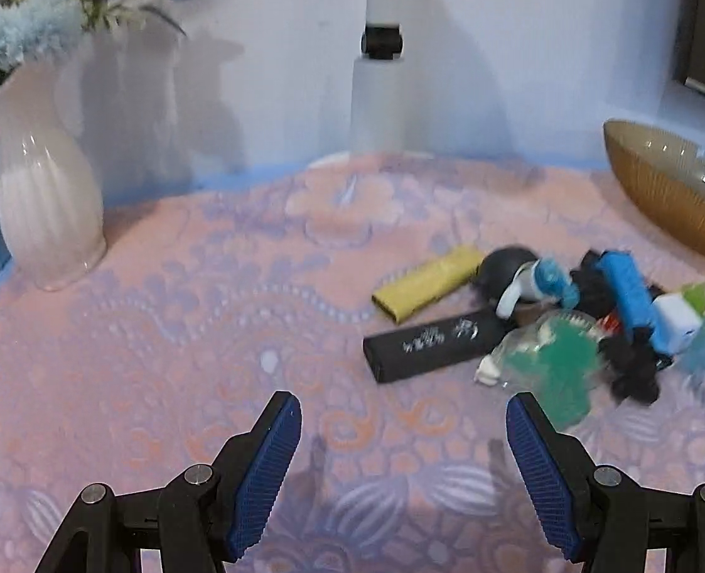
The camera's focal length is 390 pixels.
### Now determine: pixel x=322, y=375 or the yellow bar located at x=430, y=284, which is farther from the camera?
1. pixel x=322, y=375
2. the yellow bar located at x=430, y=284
2. the yellow bar located at x=430, y=284

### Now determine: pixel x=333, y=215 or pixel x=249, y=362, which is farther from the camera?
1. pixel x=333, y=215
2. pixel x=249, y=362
1. pixel x=333, y=215

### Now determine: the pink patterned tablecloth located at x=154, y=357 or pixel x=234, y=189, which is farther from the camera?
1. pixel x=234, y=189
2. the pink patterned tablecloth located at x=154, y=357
1. pixel x=234, y=189

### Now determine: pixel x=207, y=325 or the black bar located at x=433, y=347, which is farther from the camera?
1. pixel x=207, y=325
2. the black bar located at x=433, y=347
1. pixel x=207, y=325

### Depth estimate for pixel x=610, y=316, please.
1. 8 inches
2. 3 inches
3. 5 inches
1. 8 inches

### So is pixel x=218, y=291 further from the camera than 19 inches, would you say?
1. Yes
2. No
2. No

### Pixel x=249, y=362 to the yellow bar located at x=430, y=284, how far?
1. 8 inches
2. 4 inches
2. 4 inches

